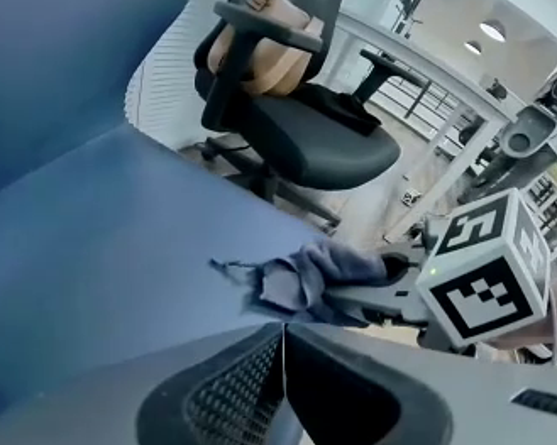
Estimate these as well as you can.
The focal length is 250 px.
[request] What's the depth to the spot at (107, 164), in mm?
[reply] It's about 274 mm away.
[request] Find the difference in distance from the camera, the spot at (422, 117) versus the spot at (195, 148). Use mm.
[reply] Roughly 2000 mm.
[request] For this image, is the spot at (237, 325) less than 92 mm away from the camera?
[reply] nope
